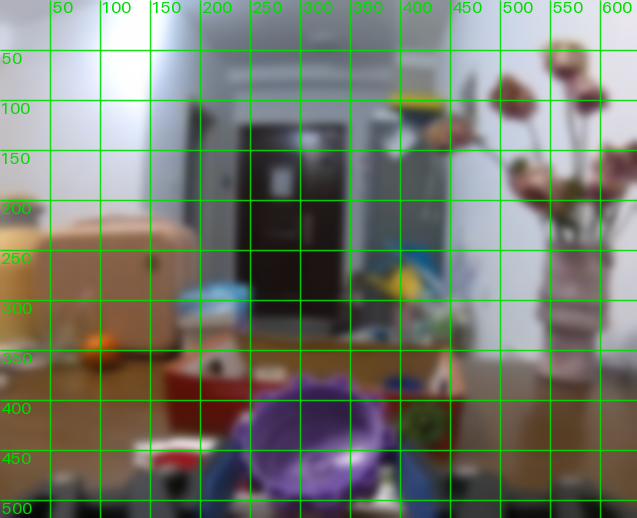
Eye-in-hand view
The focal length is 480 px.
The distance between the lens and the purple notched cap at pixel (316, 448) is 14.3 cm.
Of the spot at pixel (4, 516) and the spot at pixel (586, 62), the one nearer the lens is the spot at pixel (4, 516).
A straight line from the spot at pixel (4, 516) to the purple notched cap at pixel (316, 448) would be 9.9 cm long.
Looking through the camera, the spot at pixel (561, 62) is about 61.3 cm away.
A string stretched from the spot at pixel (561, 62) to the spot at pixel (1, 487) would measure 87.8 cm.
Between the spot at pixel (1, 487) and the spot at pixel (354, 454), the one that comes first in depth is the spot at pixel (354, 454).
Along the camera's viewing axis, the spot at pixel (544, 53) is 64.5 cm out.
